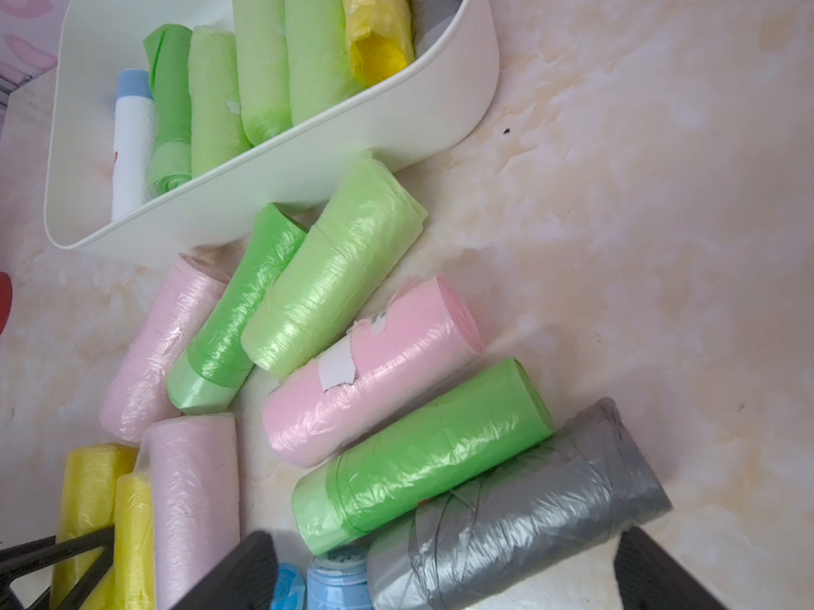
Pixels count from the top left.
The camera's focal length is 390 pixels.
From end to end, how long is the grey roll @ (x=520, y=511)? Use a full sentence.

Along its longest axis, the grey roll @ (x=520, y=511) measures 14.3 cm.

